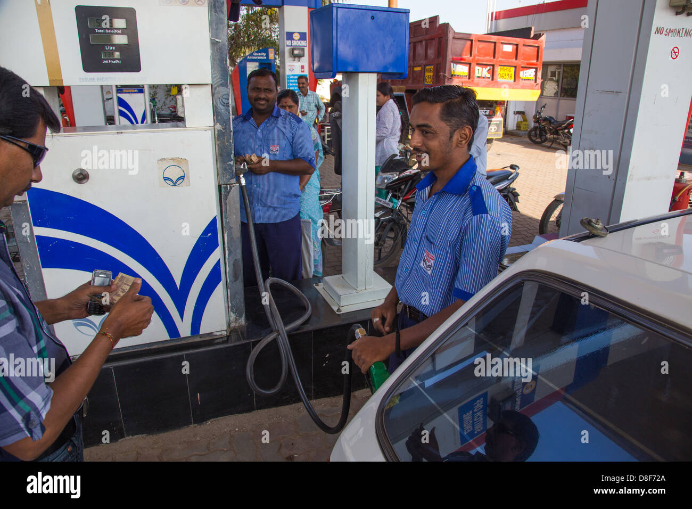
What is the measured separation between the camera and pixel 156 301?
2.89 meters

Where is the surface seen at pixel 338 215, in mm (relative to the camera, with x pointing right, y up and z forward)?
(-98, 534, 6742)

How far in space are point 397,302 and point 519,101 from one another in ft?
65.2

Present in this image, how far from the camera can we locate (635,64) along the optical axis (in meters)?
3.15

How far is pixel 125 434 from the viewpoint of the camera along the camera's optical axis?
2.94m

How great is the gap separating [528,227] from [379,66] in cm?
518

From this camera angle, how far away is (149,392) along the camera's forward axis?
292 centimetres

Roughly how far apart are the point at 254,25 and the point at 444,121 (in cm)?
2372

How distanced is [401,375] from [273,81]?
3.02 meters

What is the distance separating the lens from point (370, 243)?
3.46 meters

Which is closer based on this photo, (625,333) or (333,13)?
(625,333)

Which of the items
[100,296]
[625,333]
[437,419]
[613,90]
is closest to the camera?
[625,333]

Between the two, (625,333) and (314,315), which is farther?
(314,315)

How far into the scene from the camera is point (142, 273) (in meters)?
2.82

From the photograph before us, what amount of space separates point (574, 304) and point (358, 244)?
2246 millimetres

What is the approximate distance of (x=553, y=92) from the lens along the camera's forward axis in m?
18.8

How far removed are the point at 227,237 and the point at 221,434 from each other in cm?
121

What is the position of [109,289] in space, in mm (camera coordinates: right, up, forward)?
(-873, -129, 1826)

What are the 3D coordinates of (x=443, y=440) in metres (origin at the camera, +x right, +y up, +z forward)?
(0.26, -0.49, 1.31)

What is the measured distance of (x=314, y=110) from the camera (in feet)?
28.4

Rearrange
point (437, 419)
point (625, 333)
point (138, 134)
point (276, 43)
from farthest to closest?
point (276, 43), point (138, 134), point (437, 419), point (625, 333)

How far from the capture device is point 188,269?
2908 millimetres
